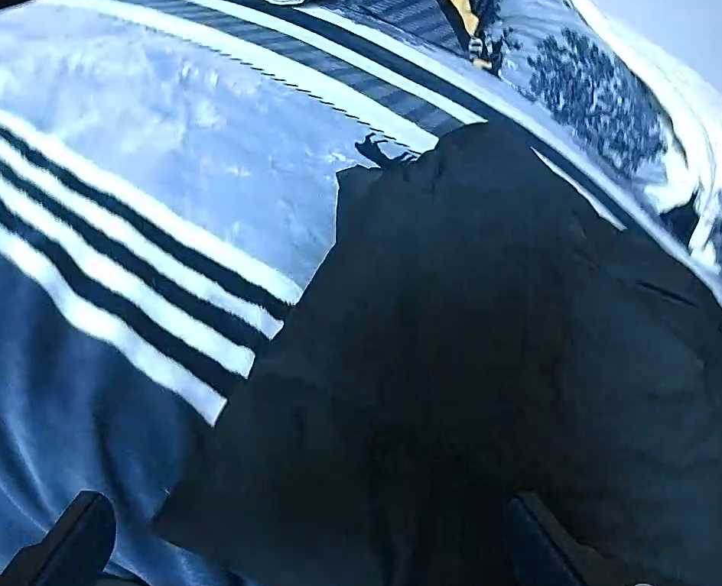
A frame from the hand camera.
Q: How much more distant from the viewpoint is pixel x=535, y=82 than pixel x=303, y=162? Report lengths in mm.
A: Looks like 501 mm.
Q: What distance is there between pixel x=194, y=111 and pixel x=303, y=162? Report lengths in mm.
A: Around 98 mm.
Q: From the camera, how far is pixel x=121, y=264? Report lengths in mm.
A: 208 mm.
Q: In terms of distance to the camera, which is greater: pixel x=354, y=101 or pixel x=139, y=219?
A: Pixel x=354, y=101 is more distant.
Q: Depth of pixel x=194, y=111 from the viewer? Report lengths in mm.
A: Roughly 336 mm.
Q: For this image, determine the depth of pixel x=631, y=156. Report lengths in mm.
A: Depth: 798 mm.
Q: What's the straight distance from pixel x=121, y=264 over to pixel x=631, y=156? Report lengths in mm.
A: Approximately 924 mm.
